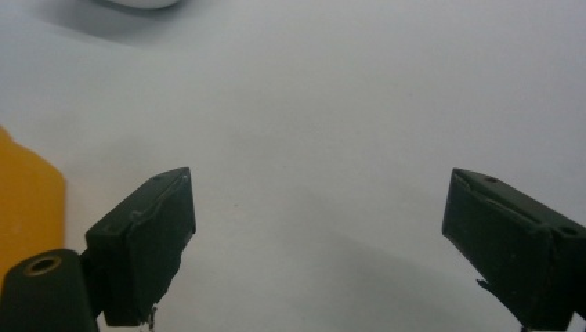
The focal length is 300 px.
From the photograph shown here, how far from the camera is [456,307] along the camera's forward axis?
12.3 centimetres

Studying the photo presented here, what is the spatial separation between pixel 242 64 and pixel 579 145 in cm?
20.1

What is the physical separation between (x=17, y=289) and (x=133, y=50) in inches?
8.13

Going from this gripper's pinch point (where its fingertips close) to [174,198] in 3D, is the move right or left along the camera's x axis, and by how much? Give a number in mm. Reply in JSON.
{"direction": "left", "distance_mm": 41}

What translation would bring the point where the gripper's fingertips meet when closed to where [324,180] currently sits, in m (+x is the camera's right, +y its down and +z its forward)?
(0.008, 0.001, 0.043)

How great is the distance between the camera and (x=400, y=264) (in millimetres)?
133

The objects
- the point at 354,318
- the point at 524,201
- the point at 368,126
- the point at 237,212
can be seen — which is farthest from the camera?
the point at 368,126

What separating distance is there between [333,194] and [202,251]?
0.069 meters

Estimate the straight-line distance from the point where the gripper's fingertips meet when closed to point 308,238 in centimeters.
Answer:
3.9

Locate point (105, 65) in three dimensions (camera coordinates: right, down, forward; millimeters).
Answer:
(-131, -70, 209)

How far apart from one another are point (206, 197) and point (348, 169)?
7.5 centimetres

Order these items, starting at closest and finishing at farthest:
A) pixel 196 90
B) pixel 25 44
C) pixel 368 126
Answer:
pixel 368 126, pixel 196 90, pixel 25 44

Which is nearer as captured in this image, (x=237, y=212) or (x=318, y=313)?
(x=318, y=313)

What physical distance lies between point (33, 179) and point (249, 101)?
0.372 feet

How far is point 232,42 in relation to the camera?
8.53 inches

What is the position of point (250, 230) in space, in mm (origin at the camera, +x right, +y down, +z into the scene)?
(-20, 31, 144)

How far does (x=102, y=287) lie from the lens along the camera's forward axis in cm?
6.3

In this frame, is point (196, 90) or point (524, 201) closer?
point (524, 201)

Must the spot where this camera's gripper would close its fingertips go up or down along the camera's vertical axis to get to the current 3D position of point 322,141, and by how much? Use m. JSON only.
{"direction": "up", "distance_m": 0.020}

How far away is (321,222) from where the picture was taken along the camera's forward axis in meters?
0.144

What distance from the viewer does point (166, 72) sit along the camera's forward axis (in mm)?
203

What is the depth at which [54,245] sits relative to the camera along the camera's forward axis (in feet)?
0.441

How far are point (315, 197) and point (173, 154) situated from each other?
0.083 metres

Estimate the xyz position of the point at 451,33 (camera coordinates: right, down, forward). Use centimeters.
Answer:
(11.2, -9.3, 21.1)

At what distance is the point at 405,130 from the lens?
6.68 inches

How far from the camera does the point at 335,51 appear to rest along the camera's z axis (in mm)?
207
